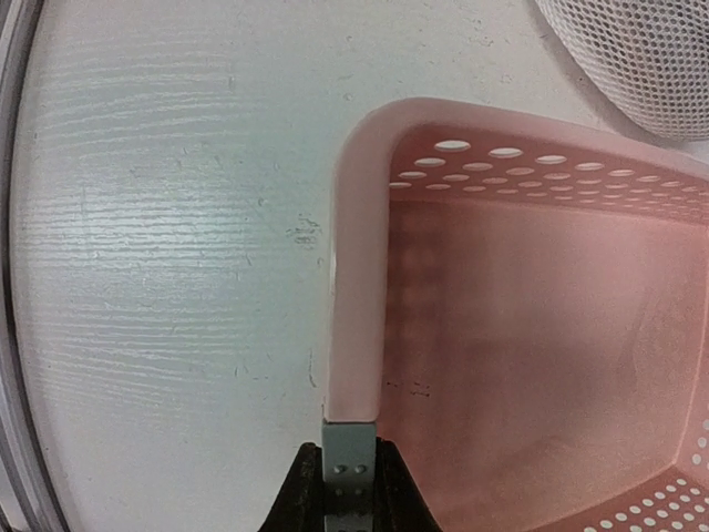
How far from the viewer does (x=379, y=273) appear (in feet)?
0.236

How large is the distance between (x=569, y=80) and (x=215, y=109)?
173 millimetres

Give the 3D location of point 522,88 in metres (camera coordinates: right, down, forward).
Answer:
(0.084, -0.086, 0.155)

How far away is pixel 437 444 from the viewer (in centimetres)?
16.4

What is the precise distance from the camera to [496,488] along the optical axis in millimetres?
174

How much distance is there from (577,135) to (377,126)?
0.051m

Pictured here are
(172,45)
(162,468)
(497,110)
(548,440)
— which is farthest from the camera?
(548,440)

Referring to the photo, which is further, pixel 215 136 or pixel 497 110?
pixel 215 136

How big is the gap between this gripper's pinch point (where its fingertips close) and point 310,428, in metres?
0.071

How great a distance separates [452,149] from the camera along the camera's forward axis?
0.296 feet

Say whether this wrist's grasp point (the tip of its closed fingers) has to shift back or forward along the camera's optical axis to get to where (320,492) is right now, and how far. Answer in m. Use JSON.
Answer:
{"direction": "back", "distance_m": 0.025}

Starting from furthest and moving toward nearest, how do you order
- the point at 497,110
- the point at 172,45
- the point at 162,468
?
the point at 162,468, the point at 172,45, the point at 497,110

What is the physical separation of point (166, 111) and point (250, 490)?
0.578 ft

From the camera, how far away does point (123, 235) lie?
0.138 metres

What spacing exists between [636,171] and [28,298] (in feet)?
0.807

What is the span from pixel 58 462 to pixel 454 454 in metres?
0.209

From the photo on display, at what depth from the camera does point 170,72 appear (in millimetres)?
133

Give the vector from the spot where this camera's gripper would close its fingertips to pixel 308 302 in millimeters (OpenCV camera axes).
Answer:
(-16, -37, 59)

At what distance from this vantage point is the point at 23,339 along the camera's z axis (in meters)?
0.135

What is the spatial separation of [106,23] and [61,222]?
3.65 inches

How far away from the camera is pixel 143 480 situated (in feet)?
0.497

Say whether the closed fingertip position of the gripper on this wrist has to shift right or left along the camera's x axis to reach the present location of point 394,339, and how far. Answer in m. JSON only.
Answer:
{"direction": "right", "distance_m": 0.019}

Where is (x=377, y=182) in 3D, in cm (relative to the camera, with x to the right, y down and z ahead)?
(0.6, -1.6, 7.1)

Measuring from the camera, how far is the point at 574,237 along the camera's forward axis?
166 millimetres

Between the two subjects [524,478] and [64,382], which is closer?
[64,382]

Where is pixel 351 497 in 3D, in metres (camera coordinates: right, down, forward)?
(0.001, 0.050, 0.072)

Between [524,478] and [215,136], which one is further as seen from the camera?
[524,478]
